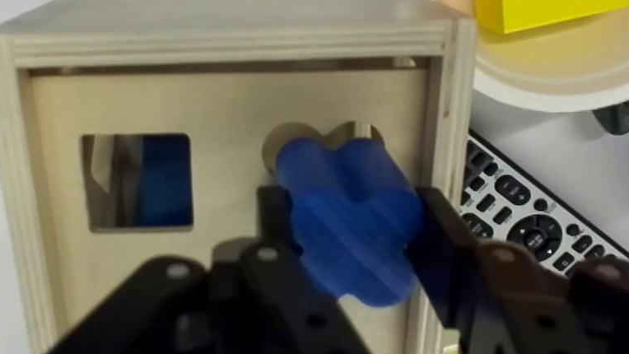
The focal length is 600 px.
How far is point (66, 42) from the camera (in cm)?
16.4
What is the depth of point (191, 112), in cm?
18.4
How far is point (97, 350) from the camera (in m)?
0.096
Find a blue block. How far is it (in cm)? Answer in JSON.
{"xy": [351, 231], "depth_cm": 15.7}
